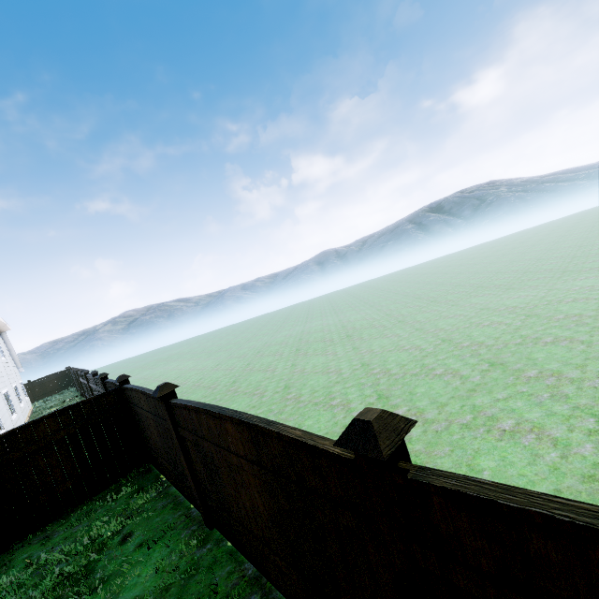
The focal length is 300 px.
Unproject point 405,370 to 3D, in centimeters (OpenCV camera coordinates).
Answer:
(277, 185, 782)

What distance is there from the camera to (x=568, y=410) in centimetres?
443

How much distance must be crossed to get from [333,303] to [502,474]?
28040mm

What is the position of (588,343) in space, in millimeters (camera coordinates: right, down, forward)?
(5935, 895, 6156)

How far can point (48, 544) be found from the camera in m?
5.37

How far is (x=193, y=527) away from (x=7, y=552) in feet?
13.3

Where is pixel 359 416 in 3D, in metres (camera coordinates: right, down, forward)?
(0.32, 0.63, 1.61)

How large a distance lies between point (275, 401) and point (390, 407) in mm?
3583

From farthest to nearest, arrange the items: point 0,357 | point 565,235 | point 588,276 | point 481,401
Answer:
point 565,235, point 0,357, point 588,276, point 481,401

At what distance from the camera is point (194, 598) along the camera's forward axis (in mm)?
3412

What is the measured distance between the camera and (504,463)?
386cm

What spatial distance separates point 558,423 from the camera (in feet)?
13.9

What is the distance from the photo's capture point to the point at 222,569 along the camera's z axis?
3676mm

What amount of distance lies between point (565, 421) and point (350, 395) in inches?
160

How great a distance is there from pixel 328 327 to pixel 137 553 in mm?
14554

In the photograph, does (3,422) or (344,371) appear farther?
(3,422)

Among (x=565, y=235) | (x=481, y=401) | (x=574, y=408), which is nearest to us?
(x=574, y=408)

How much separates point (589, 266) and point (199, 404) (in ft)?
56.2

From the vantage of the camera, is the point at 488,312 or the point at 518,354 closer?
the point at 518,354

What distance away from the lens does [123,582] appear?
3.97 m

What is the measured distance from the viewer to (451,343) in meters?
8.70

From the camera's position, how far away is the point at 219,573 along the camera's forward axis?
364 cm

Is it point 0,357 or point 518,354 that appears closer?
point 518,354
